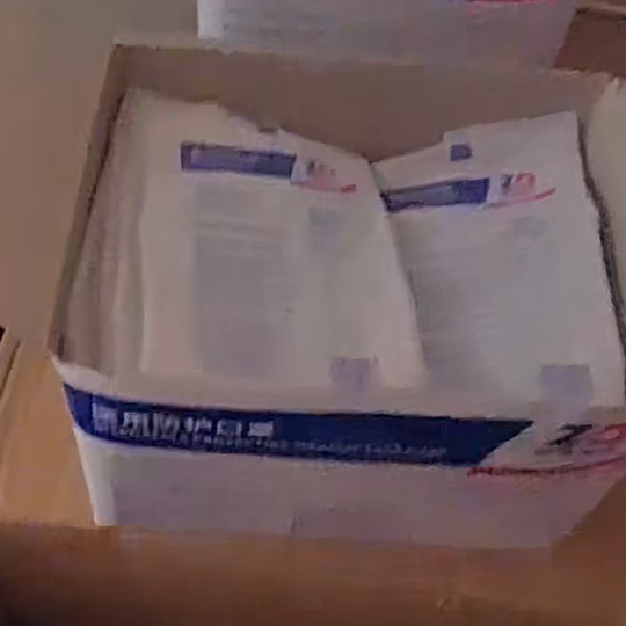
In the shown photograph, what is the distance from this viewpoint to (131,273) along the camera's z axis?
0.361 m

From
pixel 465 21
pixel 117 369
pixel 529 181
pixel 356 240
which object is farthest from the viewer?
pixel 465 21

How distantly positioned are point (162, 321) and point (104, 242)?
62 millimetres

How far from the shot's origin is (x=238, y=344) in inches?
13.91

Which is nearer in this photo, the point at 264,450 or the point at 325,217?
the point at 264,450

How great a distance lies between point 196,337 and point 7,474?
198 millimetres

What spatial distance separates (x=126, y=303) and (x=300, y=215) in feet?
0.354

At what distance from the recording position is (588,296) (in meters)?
0.420

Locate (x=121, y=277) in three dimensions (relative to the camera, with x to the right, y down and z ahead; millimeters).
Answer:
(-87, -16, 361)

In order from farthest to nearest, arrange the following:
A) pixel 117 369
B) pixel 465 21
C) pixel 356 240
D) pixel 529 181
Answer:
pixel 465 21 > pixel 529 181 > pixel 356 240 > pixel 117 369

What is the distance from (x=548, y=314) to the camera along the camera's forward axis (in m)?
0.415

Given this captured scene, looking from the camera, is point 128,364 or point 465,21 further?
point 465,21

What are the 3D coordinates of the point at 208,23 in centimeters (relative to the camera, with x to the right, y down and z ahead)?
(-7.7, -21.1, 58.8)

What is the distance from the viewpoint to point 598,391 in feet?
1.296

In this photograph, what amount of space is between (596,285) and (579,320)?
0.022 metres

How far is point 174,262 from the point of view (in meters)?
0.362

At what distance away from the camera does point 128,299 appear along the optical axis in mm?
353

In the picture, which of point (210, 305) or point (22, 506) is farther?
point (22, 506)

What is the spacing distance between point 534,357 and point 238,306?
0.481 feet

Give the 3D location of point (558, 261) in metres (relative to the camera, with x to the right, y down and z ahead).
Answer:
(0.126, -0.027, 0.429)

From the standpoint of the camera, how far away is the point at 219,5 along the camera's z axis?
0.567m

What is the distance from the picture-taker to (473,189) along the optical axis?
463 mm

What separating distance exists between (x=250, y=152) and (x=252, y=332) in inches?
4.39
